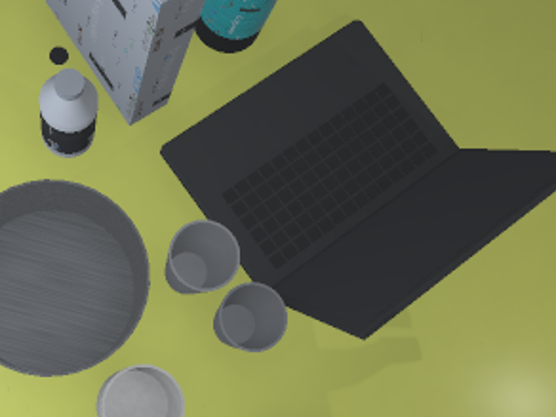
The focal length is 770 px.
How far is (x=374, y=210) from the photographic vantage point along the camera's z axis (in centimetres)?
96.9

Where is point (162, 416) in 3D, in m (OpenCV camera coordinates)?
(-0.129, 0.233, 0.849)

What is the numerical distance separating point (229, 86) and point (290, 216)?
0.18 m

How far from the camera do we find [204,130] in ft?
3.06

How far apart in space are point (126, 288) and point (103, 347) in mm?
72

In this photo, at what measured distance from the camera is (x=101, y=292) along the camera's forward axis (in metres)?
0.86

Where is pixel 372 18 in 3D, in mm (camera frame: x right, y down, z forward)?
(120, -249, 1047)

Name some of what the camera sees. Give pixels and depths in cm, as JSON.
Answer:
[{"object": "cup", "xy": [202, 258], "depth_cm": 90.0}]

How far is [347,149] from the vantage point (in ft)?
3.21

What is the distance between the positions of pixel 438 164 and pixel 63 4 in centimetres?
49.9

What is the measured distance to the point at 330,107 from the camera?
98.6 centimetres

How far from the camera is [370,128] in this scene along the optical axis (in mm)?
994

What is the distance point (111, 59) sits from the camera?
0.84m

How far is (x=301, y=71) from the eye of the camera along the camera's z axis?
0.99 m
